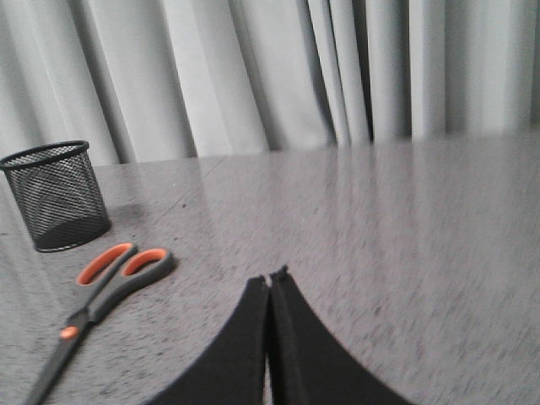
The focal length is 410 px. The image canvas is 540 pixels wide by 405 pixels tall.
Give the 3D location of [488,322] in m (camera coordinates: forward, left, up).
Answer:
(0.237, -0.122, -0.073)

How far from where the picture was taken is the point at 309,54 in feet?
2.144

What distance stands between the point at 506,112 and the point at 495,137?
6.8 cm

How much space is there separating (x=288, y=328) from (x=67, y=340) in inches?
9.95

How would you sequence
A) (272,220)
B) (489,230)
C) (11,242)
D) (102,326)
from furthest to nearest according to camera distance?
(11,242)
(272,220)
(489,230)
(102,326)

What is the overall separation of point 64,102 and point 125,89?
11.7 cm

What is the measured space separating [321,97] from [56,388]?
0.549 metres

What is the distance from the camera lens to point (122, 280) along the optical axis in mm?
331

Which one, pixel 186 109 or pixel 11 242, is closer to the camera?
pixel 11 242

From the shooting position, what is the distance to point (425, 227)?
1.168 ft

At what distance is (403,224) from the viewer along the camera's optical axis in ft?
1.206

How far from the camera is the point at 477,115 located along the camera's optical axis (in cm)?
62.2

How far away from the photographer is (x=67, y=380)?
249 mm

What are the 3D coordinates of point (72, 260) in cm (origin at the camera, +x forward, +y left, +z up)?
(40.6, 19.6, -6.5)

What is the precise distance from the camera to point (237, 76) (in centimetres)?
65.9

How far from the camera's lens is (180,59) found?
2.173 ft

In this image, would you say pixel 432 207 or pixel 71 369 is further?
pixel 432 207

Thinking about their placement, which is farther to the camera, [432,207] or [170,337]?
[432,207]

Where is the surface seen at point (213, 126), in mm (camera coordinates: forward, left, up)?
(685, 100, 112)

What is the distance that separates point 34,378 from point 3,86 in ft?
2.187

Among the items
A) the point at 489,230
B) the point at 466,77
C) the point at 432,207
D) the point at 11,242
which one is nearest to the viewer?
the point at 489,230

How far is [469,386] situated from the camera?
7.82 inches

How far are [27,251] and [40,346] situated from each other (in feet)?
0.632
